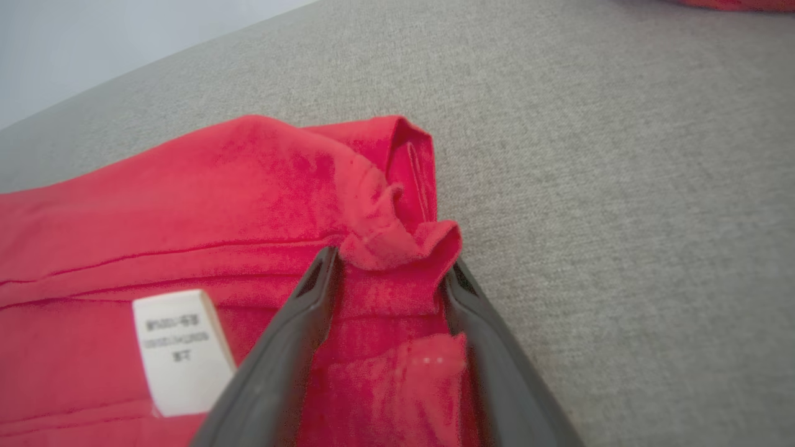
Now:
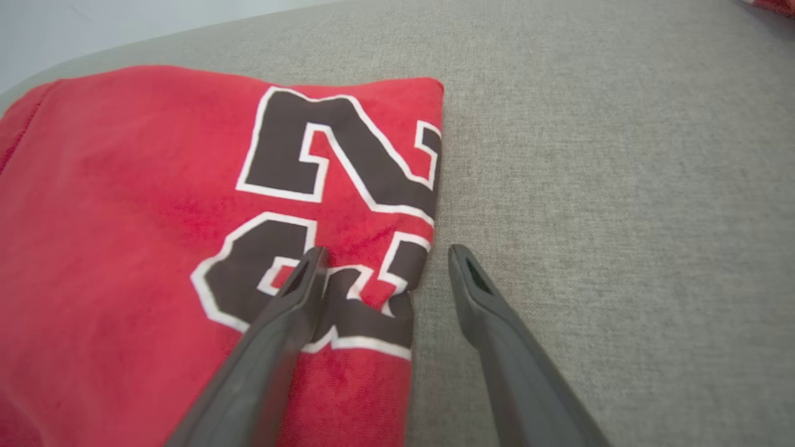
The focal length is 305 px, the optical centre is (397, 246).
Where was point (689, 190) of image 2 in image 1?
[448, 176]
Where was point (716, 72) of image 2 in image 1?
[500, 49]
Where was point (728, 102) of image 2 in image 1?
[504, 78]
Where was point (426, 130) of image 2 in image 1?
moved
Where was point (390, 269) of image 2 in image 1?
moved
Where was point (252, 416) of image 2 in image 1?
on the gripper
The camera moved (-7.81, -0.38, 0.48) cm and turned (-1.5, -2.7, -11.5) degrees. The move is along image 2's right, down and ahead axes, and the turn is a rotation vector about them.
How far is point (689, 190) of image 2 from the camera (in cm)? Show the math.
Match in image 1: (448, 176)
Lens distortion: too large to triangulate
Depth by eye ≈ 10.8 cm
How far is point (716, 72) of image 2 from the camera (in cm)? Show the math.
Match in image 1: (500, 49)
Lens distortion: too large to triangulate
Depth by eye ≈ 13.7 cm
